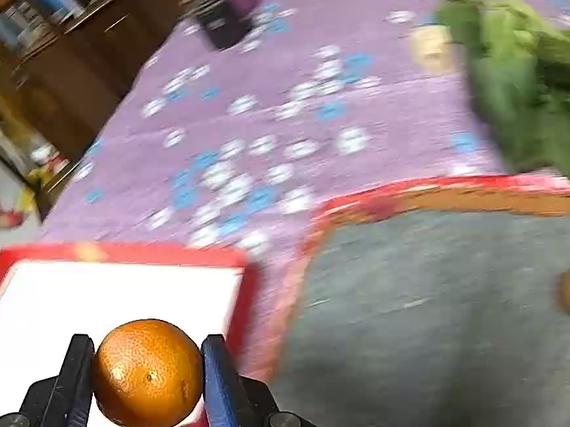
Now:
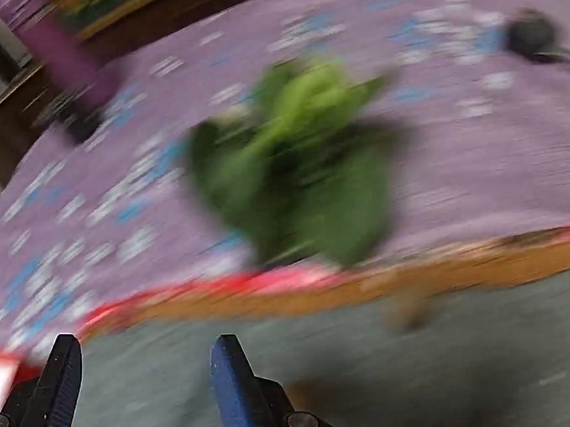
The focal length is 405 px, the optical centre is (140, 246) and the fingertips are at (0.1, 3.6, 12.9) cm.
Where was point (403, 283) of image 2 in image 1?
out of view
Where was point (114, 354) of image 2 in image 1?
[373, 245]
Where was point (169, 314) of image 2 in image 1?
[435, 206]
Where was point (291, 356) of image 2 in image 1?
[553, 252]
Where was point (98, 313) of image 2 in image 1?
[337, 204]
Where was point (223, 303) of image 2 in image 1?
[492, 197]
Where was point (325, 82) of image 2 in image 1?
[521, 21]
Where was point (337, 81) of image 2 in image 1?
[532, 23]
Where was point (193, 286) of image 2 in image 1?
[458, 179]
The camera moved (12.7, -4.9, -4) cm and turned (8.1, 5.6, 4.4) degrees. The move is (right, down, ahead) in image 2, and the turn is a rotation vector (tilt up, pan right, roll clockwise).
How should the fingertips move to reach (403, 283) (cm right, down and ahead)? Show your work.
Match in image 1: out of view, so can't triangulate
Depth ≈ 16.2 cm
Right of the camera ≈ 12.5 cm
Down from the camera ≈ 1.8 cm
From the fingertips = (right, down, depth) - fingertips = (12.5, 1.8, 16.2) - (0.1, 3.6, 12.9) = (12.4, -1.8, 3.3) cm
Would the fingertips close on that exact spot? no
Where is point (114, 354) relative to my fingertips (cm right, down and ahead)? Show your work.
Match in image 1: (373, 245)
Lens distortion: too large to triangulate
Depth ≈ 24.6 cm
Right of the camera = (x - centre x) × depth / focal length = (114 - 140) × 24.6 / 405 = -1.6 cm
Down from the camera = (y - centre y) × depth / focal length = (354 - 246) × 24.6 / 405 = 6.6 cm
From the fingertips = (right, down, depth) - fingertips = (-1.6, 6.6, 24.6) - (0.1, 3.6, 12.9) = (-1.7, 3.0, 11.7) cm
Would the fingertips close on that exact spot? no
